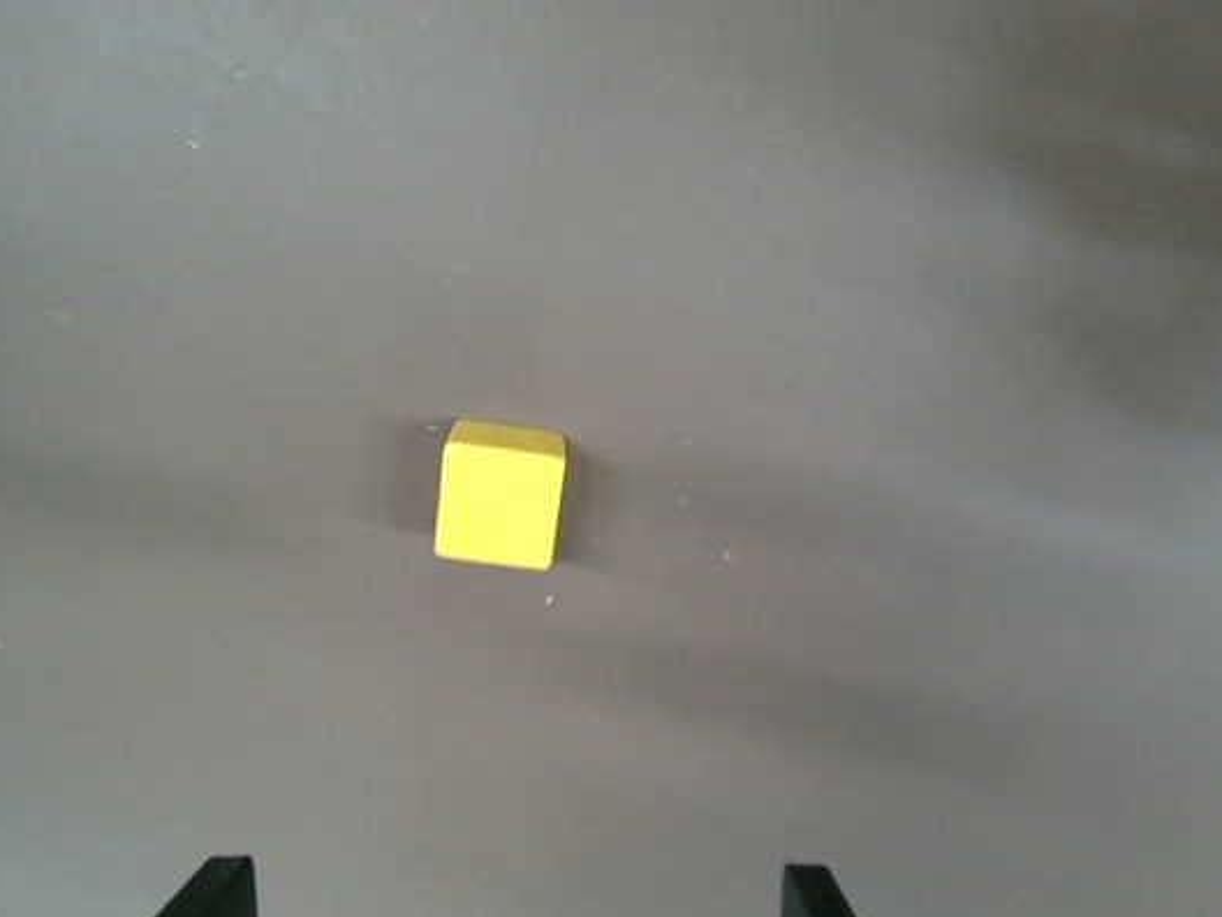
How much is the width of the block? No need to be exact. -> ~52 millimetres
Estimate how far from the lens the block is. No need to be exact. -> ~367 millimetres
